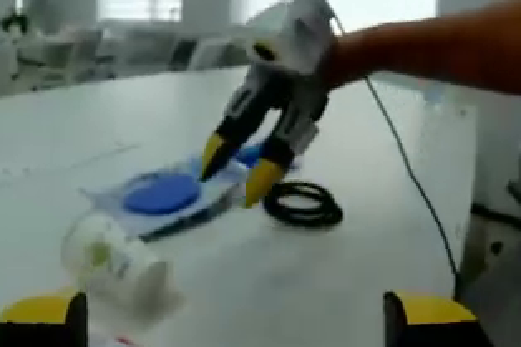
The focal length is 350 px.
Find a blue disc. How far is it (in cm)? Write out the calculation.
Position in the image: (165, 193)
Edges: (123, 202), (199, 187)
Size in the image = sqrt((199 - 123)^2 + (202 - 187)^2) = 77 px
Real size ≈ 10.3 cm
Distance from the camera = focal length * real size / size in the image = 350 * 10.3 / 77 = 46.8 cm
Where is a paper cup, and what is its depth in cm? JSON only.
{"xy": [110, 263], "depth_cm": 26.5}
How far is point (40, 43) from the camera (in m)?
2.870
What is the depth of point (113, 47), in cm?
282.4
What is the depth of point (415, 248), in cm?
39.2
